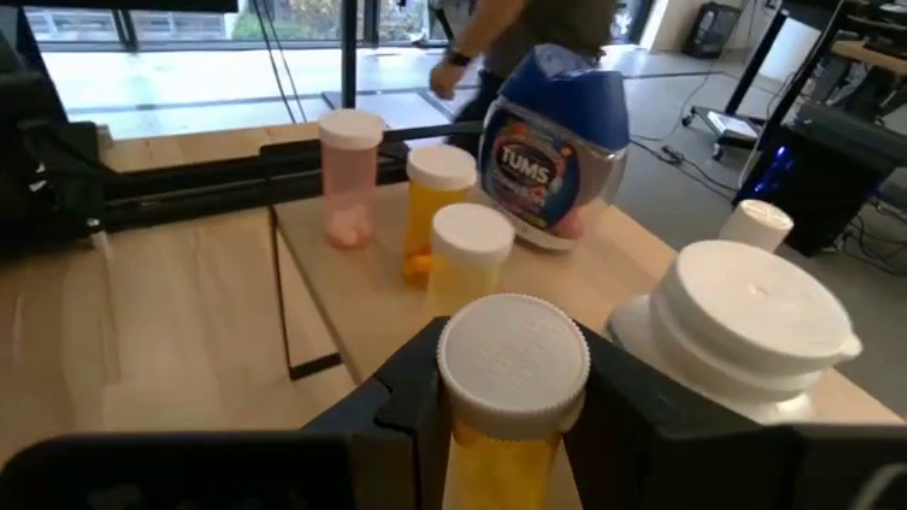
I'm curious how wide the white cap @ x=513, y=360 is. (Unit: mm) 26 mm
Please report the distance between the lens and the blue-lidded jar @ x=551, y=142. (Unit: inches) 8.0 in
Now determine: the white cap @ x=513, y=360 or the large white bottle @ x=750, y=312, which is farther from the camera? the large white bottle
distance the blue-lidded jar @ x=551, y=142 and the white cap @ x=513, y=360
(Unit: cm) 14.6 cm
